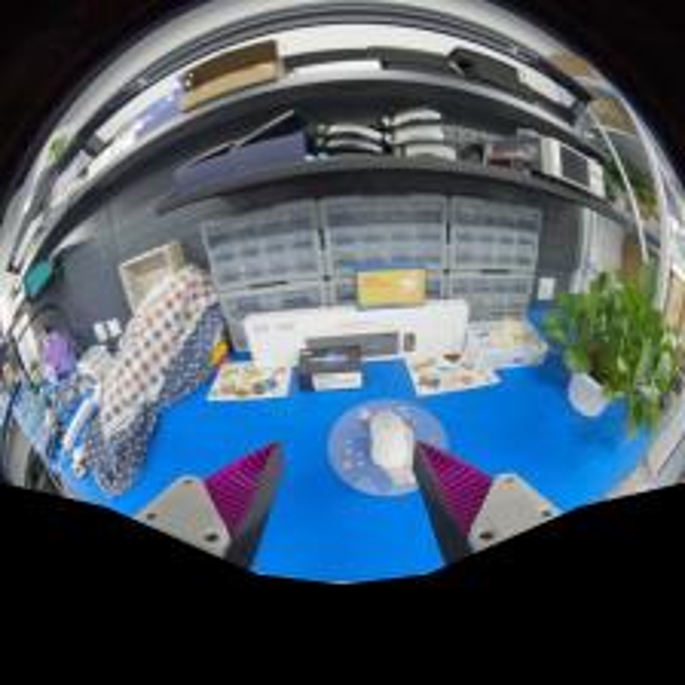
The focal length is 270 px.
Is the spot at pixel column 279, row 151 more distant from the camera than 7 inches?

yep

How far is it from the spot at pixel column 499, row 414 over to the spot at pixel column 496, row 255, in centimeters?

approximately 38.4 centimeters

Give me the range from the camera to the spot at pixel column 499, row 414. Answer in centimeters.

approximately 46.4 centimeters

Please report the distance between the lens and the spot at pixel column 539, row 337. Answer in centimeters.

approximately 55.3 centimeters

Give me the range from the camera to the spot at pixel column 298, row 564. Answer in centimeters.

approximately 27.4 centimeters

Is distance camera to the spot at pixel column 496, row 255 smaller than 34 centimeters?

nope

